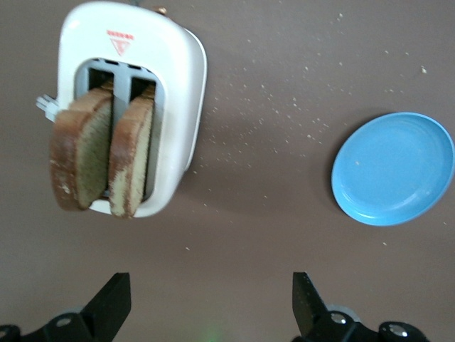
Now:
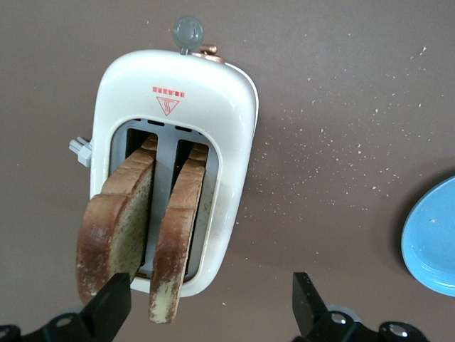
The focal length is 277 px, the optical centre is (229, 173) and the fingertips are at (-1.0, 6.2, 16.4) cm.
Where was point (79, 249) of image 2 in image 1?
[51, 148]
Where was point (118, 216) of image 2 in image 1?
[81, 125]
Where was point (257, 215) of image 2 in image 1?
[212, 164]
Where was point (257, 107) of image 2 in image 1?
[205, 65]
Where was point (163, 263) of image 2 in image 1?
[117, 155]
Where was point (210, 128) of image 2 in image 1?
[155, 65]
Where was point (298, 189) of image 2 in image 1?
[246, 139]
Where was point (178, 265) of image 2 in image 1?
[129, 157]
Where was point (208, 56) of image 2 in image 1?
[158, 15]
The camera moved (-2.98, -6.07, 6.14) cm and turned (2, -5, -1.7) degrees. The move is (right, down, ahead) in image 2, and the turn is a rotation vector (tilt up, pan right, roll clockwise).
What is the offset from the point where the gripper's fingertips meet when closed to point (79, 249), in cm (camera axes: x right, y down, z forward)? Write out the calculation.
Same point in image 1: (51, 148)
Lens distortion: small
Without the rotation = (51, 148) rotated by (-2, 5, 1.7) degrees = (84, 154)
Shift in y = 154 − 249 = -95 px
Pixels from centre = 154 − 173 = -19 px
Depth = (focal length × move down − pixels from centre × move ahead) / shift = (277 × (-6.07) − (-19) × 6.14) / (-95) = (-1681.39 − (-116.66)) / (-95) = -1564.73 / (-95) = 16.5 cm
Right of the camera = (x − centre x) × depth / focal length = (79 − 229) × 16.5 / 277 = -8.9 cm
Down from the camera = (y − centre y) × depth / focal length = (249 − 173) × 16.5 / 277 = 4.5 cm
From the fingertips = (right, down, depth) − fingertips = (-8.9, 4.5, 16.5) − (-1.0, 6.2, 16.4) = (-7.9, -1.7, 0.1) cm
Between the fingers? no
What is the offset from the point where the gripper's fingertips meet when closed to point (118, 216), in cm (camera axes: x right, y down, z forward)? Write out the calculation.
Same point in image 1: (81, 125)
Lens distortion: small
Without the rotation = (81, 125) rotated by (-2, 5, 1.7) degrees = (113, 133)
Shift in y = 133 − 216 = -83 px
Pixels from centre = 133 − 173 = -40 px
Depth = (focal length × move down − pixels from centre × move ahead) / shift = (277 × (-6.07) − (-40) × 6.14) / (-83) = (-1681.39 − (-245.6)) / (-83) = -1435.79 / (-83) = 17.3 cm
Right of the camera = (x − centre x) × depth / focal length = (118 − 229) × 17.3 / 277 = -6.9 cm
Down from the camera = (y − centre y) × depth / focal length = (216 − 173) × 17.3 / 277 = 2.7 cm
From the fingertips = (right, down, depth) − fingertips = (-6.9, 2.7, 17.3) − (-1.0, 6.2, 16.4) = (-5.9, -3.5, 0.9) cm
Between the fingers? no
